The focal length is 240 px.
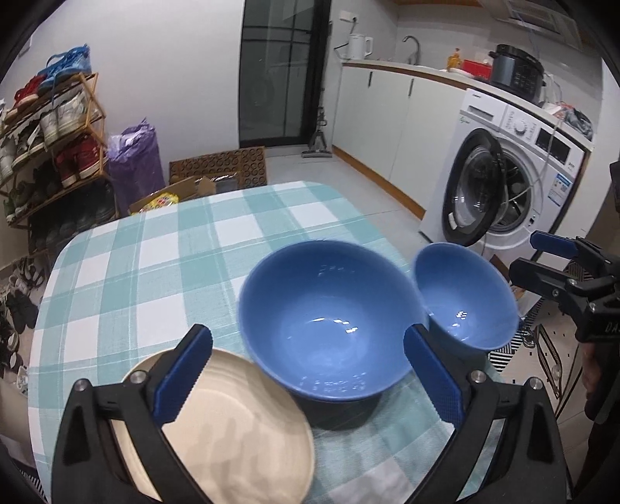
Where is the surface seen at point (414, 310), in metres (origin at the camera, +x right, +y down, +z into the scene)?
(0.103, 0.052, 0.212)

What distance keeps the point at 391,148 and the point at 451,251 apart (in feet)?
4.326

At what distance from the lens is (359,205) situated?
1379mm

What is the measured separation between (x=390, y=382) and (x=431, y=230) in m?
1.170

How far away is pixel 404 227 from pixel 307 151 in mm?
1105

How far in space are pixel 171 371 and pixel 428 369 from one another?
0.098 meters

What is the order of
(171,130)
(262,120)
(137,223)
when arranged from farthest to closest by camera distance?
(262,120), (171,130), (137,223)

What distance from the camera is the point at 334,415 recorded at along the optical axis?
0.208 metres

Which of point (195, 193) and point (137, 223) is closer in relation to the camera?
point (137, 223)

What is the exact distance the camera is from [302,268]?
0.264 metres

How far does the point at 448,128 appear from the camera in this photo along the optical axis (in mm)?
935

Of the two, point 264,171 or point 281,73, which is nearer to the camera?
point 264,171

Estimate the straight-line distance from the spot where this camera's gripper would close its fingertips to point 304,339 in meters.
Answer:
0.138

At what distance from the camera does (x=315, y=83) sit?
152.3 centimetres

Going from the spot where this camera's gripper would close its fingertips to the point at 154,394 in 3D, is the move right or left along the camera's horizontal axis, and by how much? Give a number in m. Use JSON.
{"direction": "left", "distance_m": 0.049}

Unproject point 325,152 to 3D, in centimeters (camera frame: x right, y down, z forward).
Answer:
(14.6, -90.1, 190.8)

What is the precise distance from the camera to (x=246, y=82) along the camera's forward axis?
4.427 ft

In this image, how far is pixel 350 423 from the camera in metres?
0.202

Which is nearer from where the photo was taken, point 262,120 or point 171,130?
point 171,130

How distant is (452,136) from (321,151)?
1.186m

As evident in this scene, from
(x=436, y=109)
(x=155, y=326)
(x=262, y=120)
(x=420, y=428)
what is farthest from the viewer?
(x=262, y=120)

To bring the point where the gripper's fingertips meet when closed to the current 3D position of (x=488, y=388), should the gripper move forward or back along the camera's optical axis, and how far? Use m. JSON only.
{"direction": "back", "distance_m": 0.078}

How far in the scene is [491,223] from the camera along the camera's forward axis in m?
0.566

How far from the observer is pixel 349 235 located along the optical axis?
1.410 feet

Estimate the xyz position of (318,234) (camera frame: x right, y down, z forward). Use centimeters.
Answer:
(1.8, -4.1, 42.2)

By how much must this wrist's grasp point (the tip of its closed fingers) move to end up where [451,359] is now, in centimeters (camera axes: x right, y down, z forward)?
(5.5, 0.4, -5.8)

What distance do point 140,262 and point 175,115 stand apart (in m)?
0.880
